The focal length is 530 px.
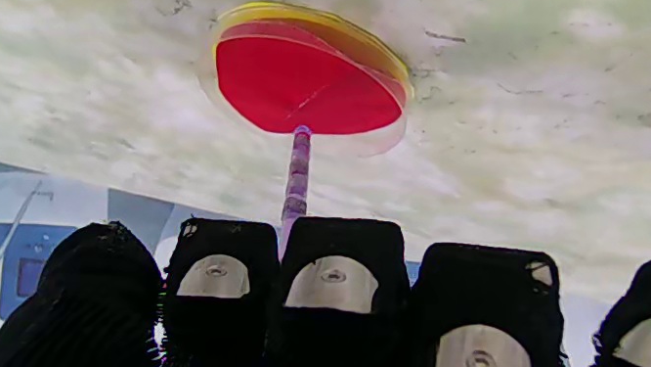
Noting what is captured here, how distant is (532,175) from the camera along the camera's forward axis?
25.6 centimetres

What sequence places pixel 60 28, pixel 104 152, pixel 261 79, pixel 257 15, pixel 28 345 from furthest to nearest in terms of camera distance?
pixel 104 152, pixel 60 28, pixel 261 79, pixel 257 15, pixel 28 345

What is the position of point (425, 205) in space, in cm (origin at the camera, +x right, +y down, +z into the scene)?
(6.0, 1.4, 32.3)

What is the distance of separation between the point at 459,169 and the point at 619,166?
70 millimetres

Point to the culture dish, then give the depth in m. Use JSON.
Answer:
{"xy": [388, 136], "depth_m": 0.256}

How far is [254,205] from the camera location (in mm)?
410

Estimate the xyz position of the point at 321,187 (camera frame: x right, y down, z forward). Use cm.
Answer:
(-0.3, 0.3, 34.1)

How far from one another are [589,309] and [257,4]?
1.296ft

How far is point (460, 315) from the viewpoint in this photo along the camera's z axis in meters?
0.078

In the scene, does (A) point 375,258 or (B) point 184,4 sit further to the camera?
(B) point 184,4

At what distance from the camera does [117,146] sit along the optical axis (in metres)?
0.369

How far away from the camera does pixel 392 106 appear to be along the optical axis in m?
0.214

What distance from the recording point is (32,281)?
495 mm

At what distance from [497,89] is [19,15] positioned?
0.679 feet

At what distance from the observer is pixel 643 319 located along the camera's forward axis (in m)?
0.074

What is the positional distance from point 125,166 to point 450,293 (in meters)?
0.368

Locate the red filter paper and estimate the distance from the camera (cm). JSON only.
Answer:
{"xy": [307, 89], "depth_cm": 21.7}

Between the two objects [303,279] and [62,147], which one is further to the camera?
[62,147]

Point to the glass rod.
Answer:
[298,177]

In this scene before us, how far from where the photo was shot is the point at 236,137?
11.96 inches
